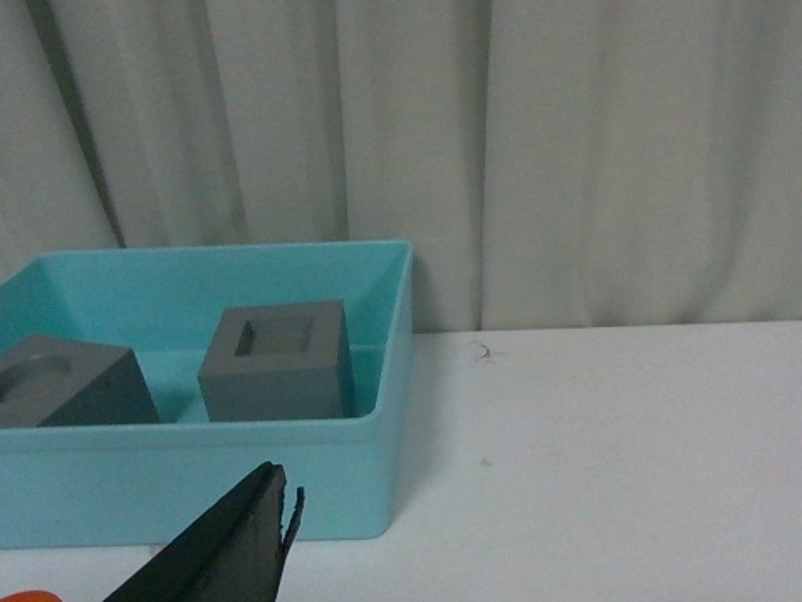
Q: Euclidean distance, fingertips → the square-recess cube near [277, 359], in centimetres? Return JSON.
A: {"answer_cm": 36.7}
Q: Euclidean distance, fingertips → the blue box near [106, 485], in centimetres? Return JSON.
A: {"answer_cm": 36.3}
